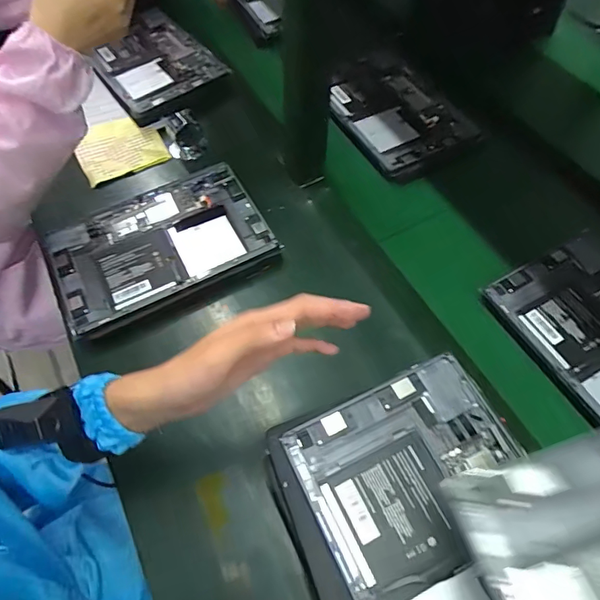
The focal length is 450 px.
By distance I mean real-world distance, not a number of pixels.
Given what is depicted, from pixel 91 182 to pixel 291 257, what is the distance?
35.0 cm

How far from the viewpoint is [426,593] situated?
1.035 feet

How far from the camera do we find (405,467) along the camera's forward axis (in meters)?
0.356

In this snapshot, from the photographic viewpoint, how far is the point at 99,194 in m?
0.688

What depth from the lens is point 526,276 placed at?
1.781 feet

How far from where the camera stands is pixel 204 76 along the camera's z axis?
2.564ft

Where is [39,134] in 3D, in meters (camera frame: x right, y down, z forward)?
(-0.279, -0.177, 0.484)

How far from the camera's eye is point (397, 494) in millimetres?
347

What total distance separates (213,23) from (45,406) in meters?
0.773

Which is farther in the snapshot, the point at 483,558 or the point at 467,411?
the point at 467,411

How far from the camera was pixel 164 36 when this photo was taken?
2.829 feet

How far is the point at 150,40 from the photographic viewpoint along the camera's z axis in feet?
2.837

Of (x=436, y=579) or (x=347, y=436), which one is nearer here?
(x=436, y=579)

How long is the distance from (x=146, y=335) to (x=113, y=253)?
119mm

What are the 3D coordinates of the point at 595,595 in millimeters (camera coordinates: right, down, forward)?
(146, 146, 224)

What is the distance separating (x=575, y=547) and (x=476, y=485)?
2.12 inches

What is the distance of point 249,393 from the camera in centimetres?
48.9

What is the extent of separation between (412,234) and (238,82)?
1.313 feet

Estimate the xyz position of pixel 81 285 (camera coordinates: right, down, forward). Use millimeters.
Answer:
(-269, -17, 558)

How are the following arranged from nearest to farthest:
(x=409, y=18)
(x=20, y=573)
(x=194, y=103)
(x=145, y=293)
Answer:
1. (x=20, y=573)
2. (x=145, y=293)
3. (x=194, y=103)
4. (x=409, y=18)

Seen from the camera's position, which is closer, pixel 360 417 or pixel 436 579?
pixel 436 579

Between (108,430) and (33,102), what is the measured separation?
0.337m

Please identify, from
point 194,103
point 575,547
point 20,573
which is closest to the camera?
point 575,547
